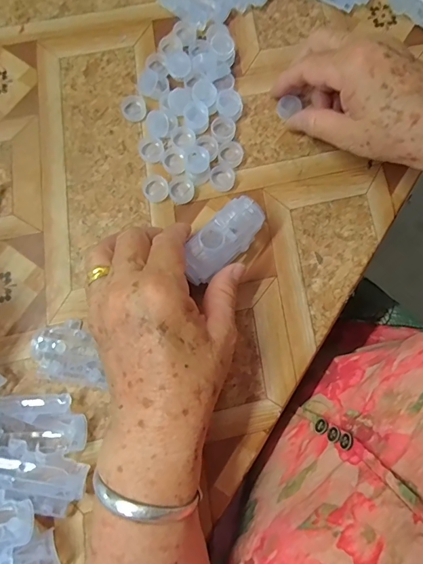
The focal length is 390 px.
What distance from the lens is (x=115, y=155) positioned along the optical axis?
1.057ft

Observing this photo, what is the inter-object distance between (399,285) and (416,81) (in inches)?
41.65

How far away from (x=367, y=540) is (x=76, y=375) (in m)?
0.20

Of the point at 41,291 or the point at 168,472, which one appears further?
the point at 41,291

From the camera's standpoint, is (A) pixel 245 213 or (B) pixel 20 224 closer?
(A) pixel 245 213

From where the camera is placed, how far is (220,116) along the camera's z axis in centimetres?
32.8

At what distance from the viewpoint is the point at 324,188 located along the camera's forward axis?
32.0 centimetres

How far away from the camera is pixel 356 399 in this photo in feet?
0.92

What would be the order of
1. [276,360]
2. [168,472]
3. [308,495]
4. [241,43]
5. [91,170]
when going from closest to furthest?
[168,472], [308,495], [276,360], [91,170], [241,43]

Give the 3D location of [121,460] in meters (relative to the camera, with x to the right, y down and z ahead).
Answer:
(-0.048, 0.095, 0.208)

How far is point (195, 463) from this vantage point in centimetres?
21.2

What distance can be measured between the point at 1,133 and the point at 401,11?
381mm

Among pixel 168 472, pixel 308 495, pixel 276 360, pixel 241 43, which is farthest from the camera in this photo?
pixel 241 43

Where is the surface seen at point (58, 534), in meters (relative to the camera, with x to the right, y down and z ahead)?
(-0.101, 0.167, 0.257)

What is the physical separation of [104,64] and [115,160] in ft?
0.31

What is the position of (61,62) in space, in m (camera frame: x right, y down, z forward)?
(-0.131, -0.192, 0.340)

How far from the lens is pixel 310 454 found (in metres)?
0.28

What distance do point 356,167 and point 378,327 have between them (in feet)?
0.64

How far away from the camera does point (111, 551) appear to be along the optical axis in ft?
0.66

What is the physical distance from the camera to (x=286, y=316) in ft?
0.97

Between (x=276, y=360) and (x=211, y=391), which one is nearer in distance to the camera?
(x=211, y=391)

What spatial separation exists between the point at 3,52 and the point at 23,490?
352 millimetres

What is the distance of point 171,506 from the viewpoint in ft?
0.67
